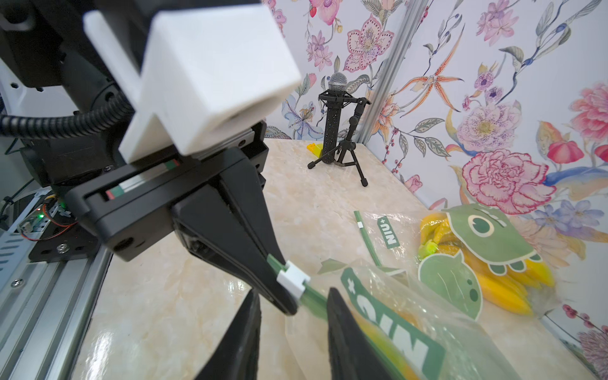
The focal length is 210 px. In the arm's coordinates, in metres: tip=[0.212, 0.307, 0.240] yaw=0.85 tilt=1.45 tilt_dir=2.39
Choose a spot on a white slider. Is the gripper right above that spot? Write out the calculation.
White slider: at (294, 280)
Spot straight below the gripper: (291, 319)
Gap right in the picture: about -0.002 m
Gap up in the picture: about 0.011 m
Picture right, in the arm's axes = (cos(yaw), sin(yaw)) = (cos(0.85), sin(0.85)) = (0.660, 0.751)
Picture up, in the arm's axes = (-sin(yaw), cos(yaw)) = (-0.751, 0.660)
Move = gap right * picture right + gap up * picture up = -0.002 * (0.660, 0.751) + 0.011 * (-0.751, 0.660) = (-0.010, 0.006) m
New position = tip + move = (0.212, 0.307) + (-0.010, 0.006) = (0.202, 0.313) m
Length of the move = sqrt((-0.010)^2 + 0.006^2) = 0.012 m
Lined up (within 0.02 m)? 0.012 < 0.02, so yes
